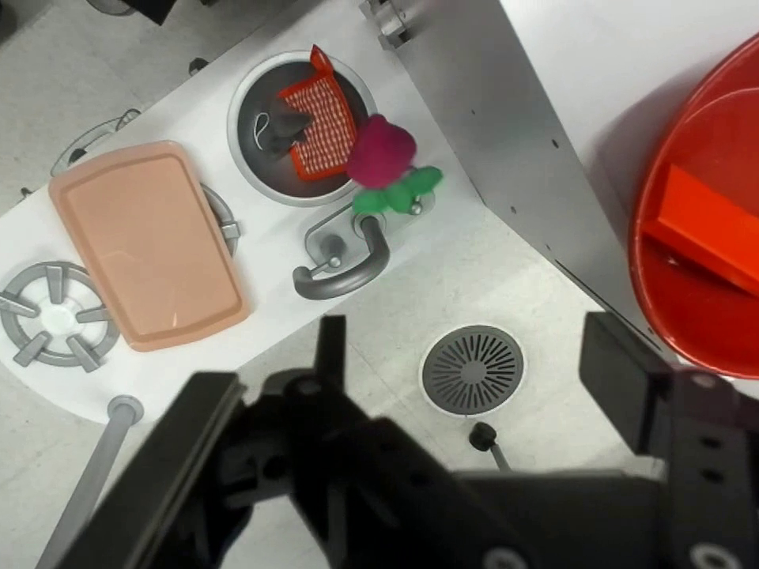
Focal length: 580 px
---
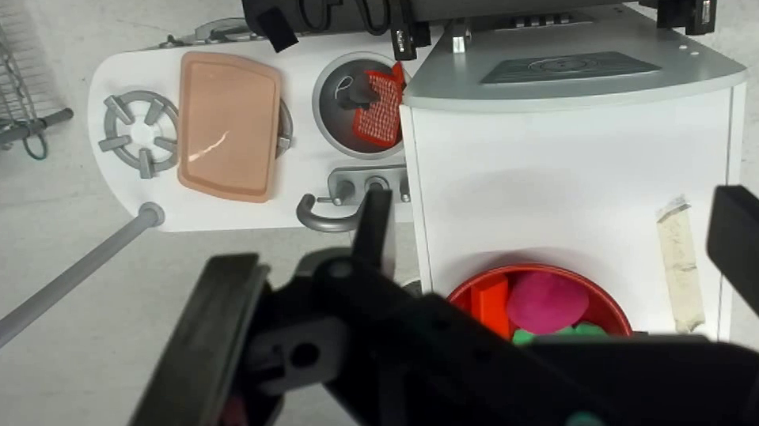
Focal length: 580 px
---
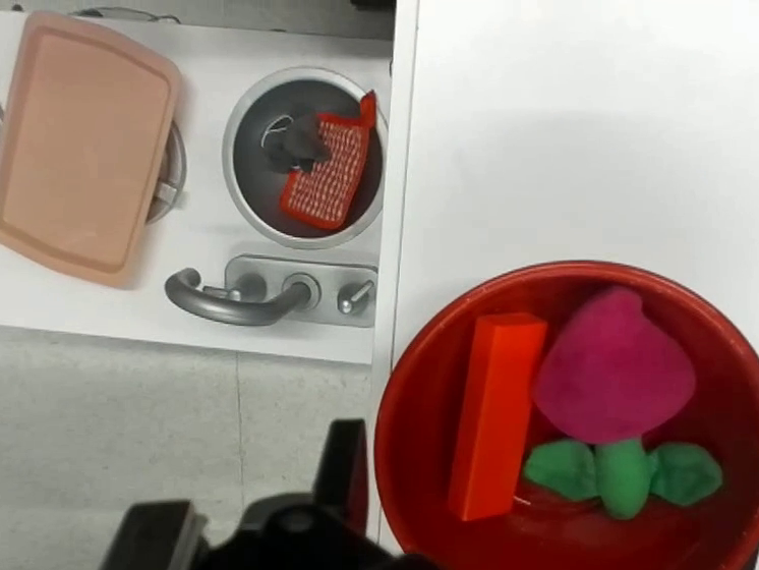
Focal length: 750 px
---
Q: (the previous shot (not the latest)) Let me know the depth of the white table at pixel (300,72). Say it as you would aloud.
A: Eighty-five centimetres
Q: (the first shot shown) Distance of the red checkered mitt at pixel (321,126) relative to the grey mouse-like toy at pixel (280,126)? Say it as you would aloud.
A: Five centimetres
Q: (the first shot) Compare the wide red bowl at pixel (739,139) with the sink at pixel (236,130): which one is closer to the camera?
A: The wide red bowl
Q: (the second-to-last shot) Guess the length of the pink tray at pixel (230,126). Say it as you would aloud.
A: Twenty-three centimetres
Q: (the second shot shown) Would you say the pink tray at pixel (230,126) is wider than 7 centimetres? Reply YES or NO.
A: YES
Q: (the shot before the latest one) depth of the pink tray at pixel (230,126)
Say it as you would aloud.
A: Eighty-six centimetres
